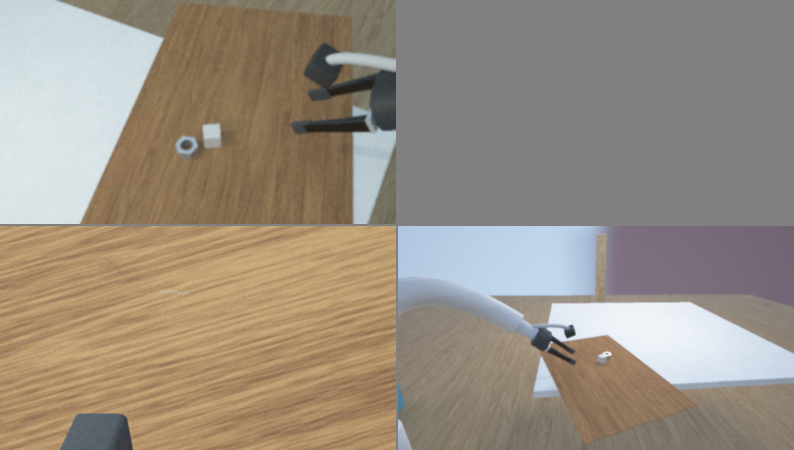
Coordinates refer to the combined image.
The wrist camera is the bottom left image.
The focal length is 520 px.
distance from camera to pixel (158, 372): 6.5 in
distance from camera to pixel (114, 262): 7.1 in
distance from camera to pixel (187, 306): 6.7 in
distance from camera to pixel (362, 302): 6.2 in
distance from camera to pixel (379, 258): 6.3 in
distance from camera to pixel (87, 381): 6.6 in
